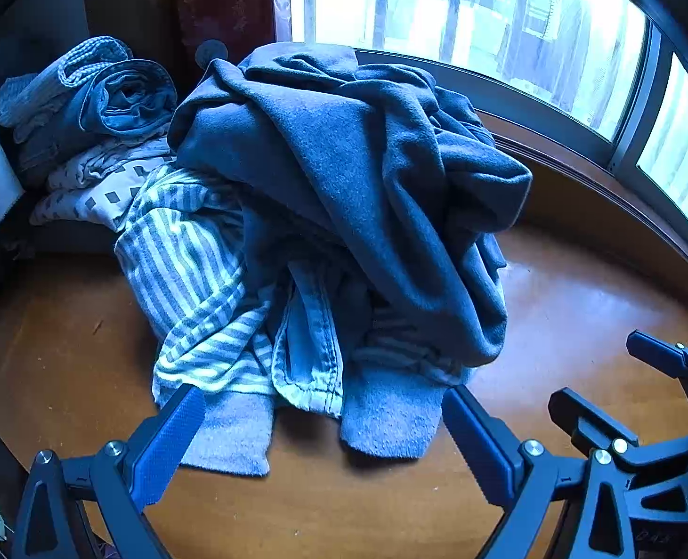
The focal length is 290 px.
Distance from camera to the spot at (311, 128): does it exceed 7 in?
nope
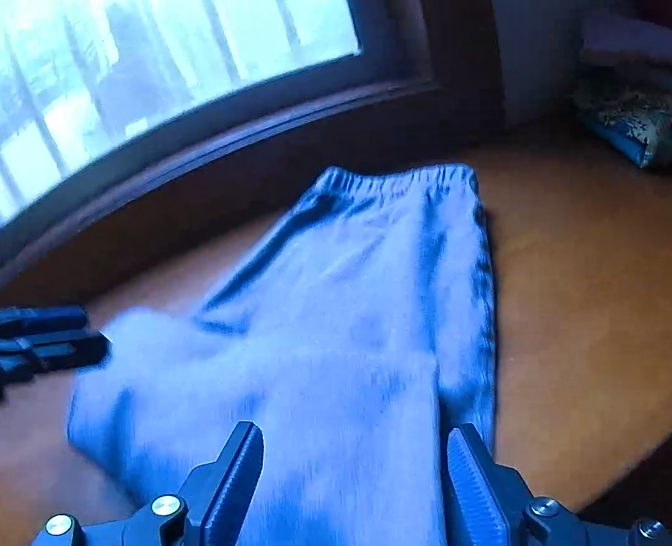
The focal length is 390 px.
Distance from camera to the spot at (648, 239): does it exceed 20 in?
nope
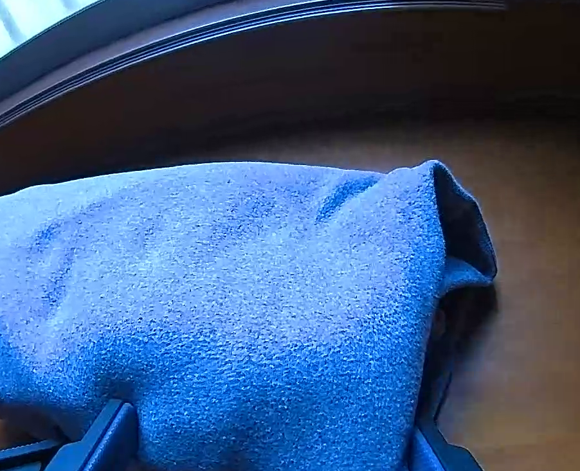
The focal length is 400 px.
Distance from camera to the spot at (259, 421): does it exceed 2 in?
yep
